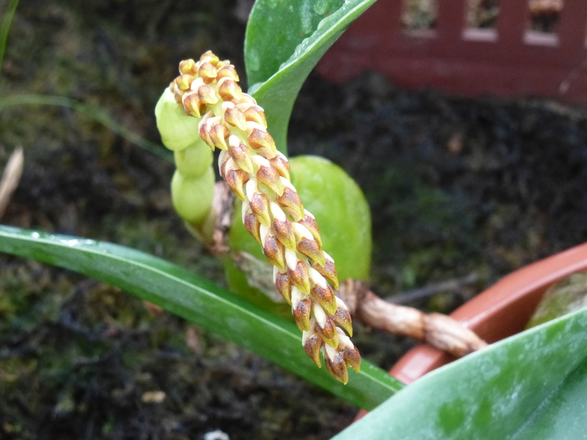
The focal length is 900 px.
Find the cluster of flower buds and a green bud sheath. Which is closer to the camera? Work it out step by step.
Cluster of flower buds: pixel (269, 207), depth ≈ 16.7 cm
Green bud sheath: pixel (174, 123), depth ≈ 20.3 cm
Depths: 16.7 < 20.3
Closer to the camera: cluster of flower buds
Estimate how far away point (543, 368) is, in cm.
17.6
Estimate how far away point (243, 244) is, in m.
0.23
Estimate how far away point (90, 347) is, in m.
0.29
